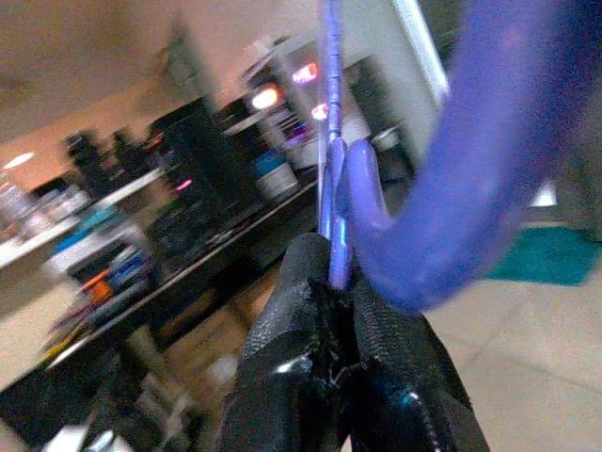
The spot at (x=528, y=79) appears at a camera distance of 0.05 m.
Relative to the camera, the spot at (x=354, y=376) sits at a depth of 0.06 m.
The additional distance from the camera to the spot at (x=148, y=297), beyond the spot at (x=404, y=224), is 0.94 m.
